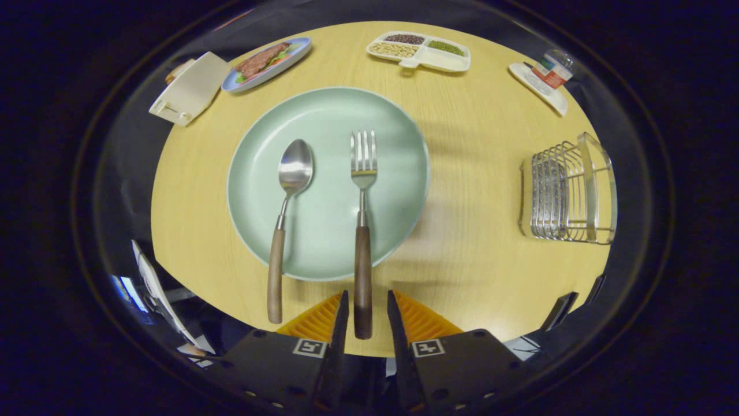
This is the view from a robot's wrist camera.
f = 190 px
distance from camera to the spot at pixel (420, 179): 14.7 centimetres.
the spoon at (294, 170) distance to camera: 15.9 centimetres.
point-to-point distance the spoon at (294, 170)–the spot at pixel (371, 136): 8.2 centimetres.
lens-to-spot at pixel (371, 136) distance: 16.5 centimetres.
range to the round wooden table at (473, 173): 16.2 centimetres.
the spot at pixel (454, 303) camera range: 15.1 centimetres.
